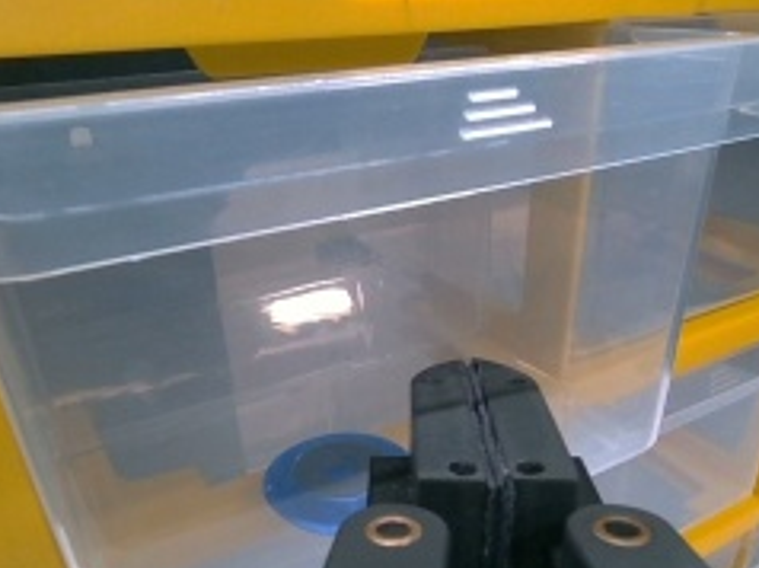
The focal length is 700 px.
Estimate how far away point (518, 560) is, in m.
0.086
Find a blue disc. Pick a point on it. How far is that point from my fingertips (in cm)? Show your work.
Where the fingertips would meet: at (455, 426), depth ≈ 11.4 cm
Blue disc: at (317, 470), depth ≈ 13.6 cm
Forward = object depth − fingertip depth = 13.6 − 11.4 = 2.2 cm
Right of the fingertips ≈ -2.5 cm
Down from the fingertips ≈ 1.0 cm
Straight-line distance = √(forward² + right² + down²) = √(2.2² + (-2.5)² + 1.0²) = 3.5 cm
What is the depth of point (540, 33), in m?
0.129
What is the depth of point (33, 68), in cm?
7.5
